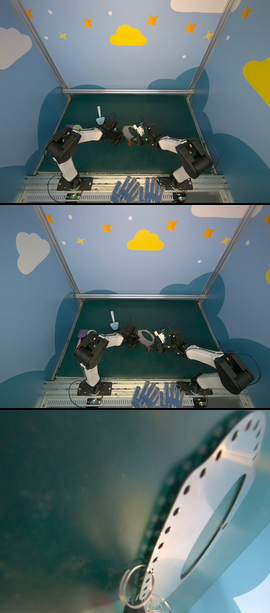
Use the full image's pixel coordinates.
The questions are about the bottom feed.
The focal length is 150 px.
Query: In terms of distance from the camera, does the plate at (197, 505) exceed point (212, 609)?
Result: no
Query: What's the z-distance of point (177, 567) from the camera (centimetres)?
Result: ~12.6cm
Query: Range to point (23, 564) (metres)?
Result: ~0.038m
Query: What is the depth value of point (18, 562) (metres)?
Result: ~0.037m
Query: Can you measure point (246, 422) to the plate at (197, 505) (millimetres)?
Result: ~40mm
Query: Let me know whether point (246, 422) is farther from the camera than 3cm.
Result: yes
